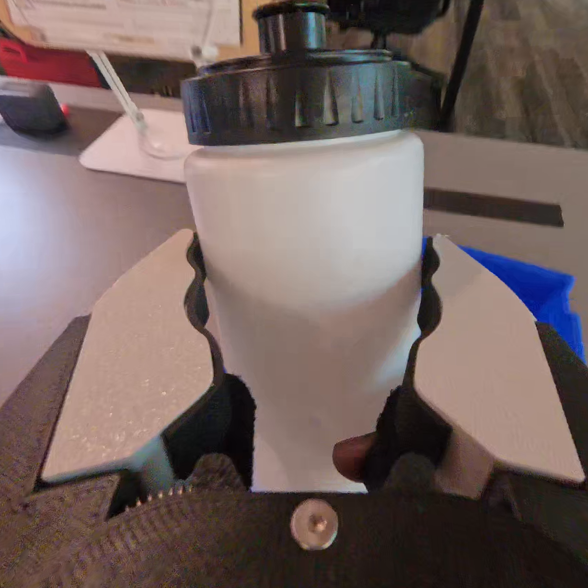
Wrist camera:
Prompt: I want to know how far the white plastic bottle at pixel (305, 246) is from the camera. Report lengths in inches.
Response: It's 3.7 in away.

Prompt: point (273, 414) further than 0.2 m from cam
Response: No.

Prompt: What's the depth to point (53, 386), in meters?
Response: About 0.077 m.

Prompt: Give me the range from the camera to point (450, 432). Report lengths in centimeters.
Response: The camera is 6.7 cm from point (450, 432).

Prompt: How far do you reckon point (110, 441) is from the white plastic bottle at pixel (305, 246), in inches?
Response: It comes to 2.2 in.

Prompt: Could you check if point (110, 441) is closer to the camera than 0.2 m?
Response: Yes.

